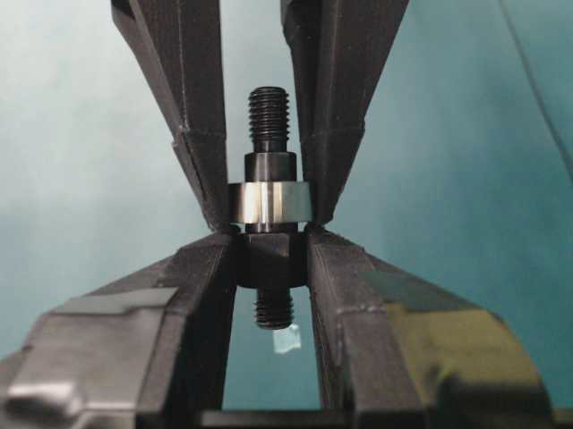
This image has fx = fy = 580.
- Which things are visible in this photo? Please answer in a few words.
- Gripper fingers, threaded metal part, blue-green surface, small white patch
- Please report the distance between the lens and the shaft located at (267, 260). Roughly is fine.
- Around 142 millimeters.
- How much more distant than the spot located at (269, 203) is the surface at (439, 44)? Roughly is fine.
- Around 170 millimeters, I think.
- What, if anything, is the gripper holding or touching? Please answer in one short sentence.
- The gripper is holding a metal part with a shiny silver band and threaded ends.
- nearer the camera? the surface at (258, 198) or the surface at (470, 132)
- The surface at (258, 198).
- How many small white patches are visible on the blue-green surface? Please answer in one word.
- One
